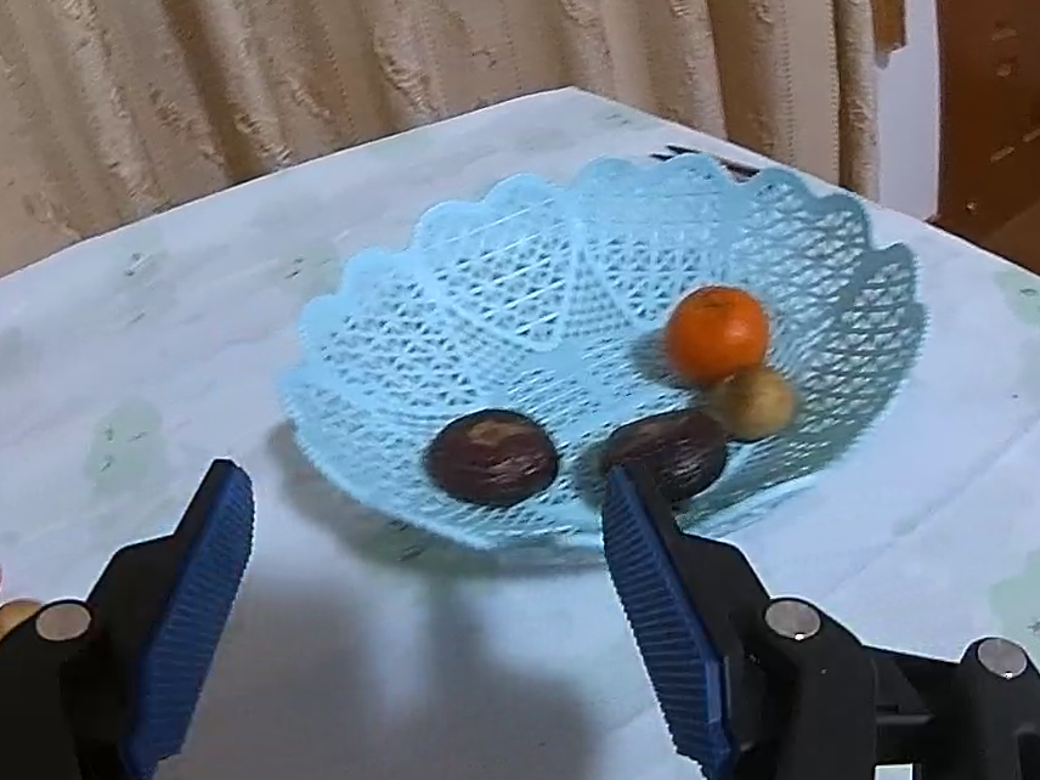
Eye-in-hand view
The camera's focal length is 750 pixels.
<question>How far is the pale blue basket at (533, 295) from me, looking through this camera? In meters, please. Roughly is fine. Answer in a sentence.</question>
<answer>Looking through the camera, the pale blue basket at (533, 295) is about 0.32 meters away.</answer>
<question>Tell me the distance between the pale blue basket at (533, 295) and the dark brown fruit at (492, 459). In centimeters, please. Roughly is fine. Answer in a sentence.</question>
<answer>Measured in 3D, the distance from the pale blue basket at (533, 295) to the dark brown fruit at (492, 459) is 11 centimeters.</answer>
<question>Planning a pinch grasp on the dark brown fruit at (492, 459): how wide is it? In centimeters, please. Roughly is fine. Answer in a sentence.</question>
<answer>Width-wise, the dark brown fruit at (492, 459) comes in at 4 centimeters.</answer>
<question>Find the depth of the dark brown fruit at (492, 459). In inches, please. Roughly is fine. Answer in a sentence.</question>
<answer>The depth of the dark brown fruit at (492, 459) is 9 inches.</answer>
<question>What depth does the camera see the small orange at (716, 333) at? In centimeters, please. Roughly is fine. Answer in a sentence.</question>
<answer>From the viewpoint of this photo, the small orange at (716, 333) is 24 centimeters away.</answer>
